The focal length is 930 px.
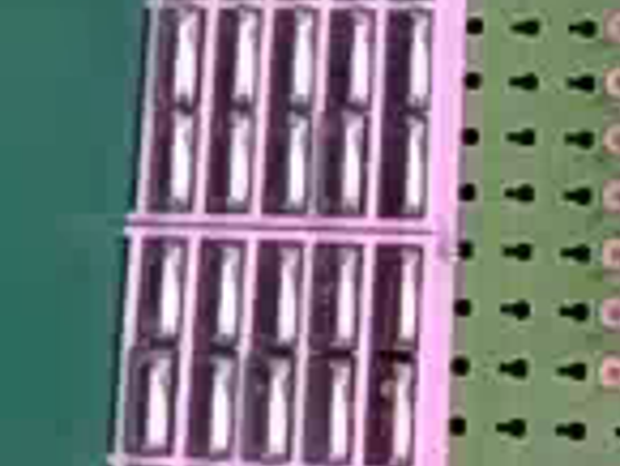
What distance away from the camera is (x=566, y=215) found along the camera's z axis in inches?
30.27

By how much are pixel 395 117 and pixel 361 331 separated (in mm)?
154

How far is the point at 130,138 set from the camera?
0.693 m

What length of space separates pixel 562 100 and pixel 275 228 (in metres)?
0.290

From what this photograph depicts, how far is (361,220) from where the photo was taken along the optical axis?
653 millimetres

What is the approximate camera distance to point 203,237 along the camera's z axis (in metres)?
0.680

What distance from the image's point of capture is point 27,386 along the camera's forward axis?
0.581 m

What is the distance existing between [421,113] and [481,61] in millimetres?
184

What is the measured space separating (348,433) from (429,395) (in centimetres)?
7.3

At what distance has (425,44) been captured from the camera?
2.160 ft

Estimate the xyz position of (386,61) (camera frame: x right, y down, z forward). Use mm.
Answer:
(58, -123, 670)

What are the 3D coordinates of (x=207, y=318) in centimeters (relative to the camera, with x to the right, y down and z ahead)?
(-6.8, 6.0, 67.1)

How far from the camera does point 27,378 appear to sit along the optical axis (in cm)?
58.1

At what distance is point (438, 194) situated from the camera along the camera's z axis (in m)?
0.676

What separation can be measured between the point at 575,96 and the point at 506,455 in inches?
12.37

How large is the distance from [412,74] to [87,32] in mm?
215

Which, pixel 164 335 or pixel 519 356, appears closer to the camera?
pixel 164 335

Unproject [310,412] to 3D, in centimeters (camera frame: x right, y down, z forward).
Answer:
(0.3, 12.3, 64.2)

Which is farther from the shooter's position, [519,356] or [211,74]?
[519,356]

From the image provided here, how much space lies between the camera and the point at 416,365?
0.629 metres
